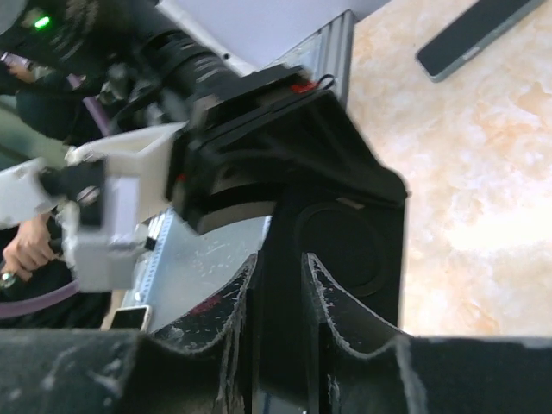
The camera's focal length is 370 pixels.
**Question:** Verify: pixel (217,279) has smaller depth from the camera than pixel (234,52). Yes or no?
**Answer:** yes

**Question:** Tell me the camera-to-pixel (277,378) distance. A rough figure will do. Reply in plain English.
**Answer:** The camera is 140 millimetres from pixel (277,378).

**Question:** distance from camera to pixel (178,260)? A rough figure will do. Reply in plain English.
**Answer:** About 756 millimetres from the camera.

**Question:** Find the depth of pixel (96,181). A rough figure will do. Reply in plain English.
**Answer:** Its depth is about 139 millimetres.

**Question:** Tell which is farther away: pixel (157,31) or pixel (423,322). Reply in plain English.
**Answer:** Pixel (423,322) is farther.

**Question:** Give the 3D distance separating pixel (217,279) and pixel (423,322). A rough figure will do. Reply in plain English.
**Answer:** ~365 millimetres

